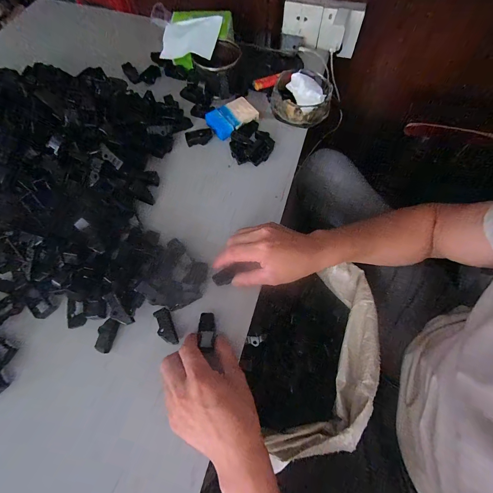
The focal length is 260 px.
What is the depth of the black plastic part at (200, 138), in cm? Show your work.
Endpoints: (185, 139), (213, 134)
True span ≈ 5.4 cm
Apparent span = √((213 − 185)² + (139 − 134)²) = 28 px
Distance from the camera = focal length × true span / apparent span = 260 × 5.4 / 28 = 50.1 cm
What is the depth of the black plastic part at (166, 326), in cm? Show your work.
Endpoints: (162, 307), (173, 344)
True span ≈ 5.2 cm
Apparent span = √((173 − 162)² + (344 − 307)²) = 39 px
Distance from the camera = focal length × true span / apparent span = 260 × 5.2 / 39 = 34.7 cm
